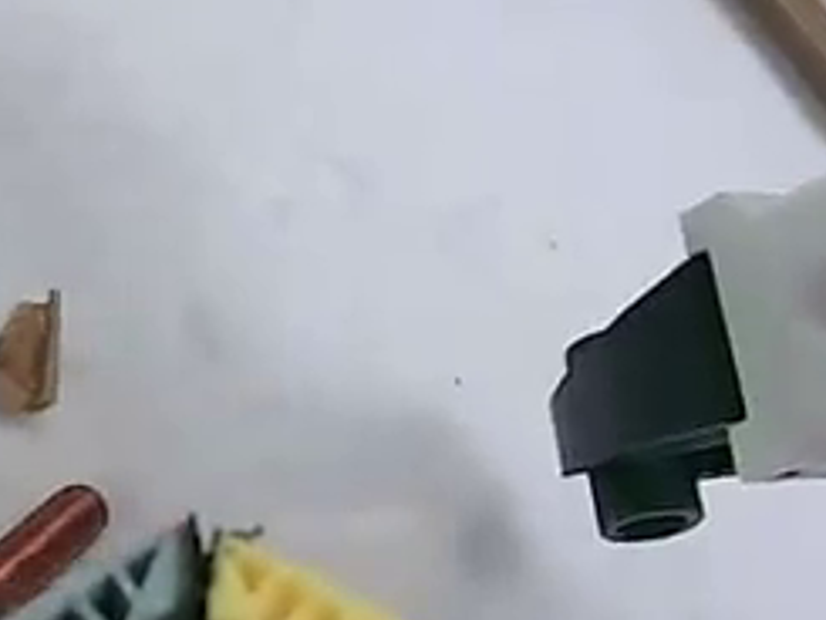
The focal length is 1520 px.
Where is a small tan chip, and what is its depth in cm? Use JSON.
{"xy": [28, 352], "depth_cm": 26.4}
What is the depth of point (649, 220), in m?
0.386
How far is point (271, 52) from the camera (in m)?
0.353
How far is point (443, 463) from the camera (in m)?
0.304
